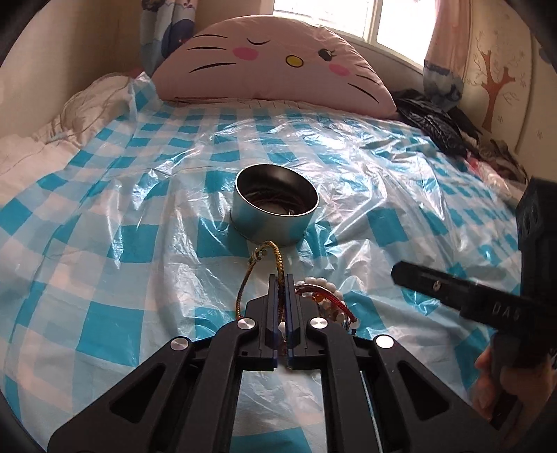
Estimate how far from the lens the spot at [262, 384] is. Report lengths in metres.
0.111

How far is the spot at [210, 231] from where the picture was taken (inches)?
9.0

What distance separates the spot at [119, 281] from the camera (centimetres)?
16.3

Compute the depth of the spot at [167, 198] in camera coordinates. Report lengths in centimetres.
26.3

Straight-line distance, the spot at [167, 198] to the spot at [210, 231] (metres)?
0.094

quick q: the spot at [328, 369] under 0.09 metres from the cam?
yes

